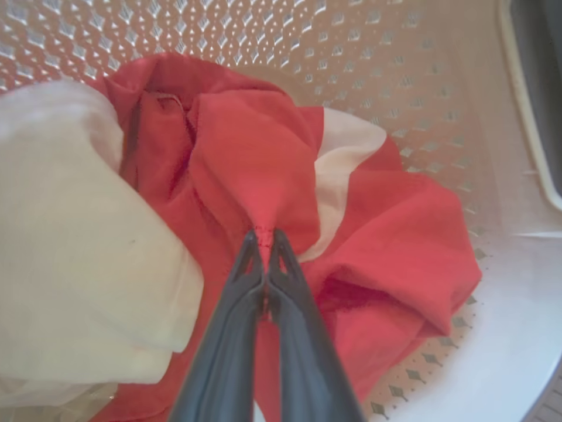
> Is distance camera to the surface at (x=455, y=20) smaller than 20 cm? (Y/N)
Y.
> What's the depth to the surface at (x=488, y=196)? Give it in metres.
0.136
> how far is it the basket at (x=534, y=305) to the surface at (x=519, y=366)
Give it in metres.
0.028
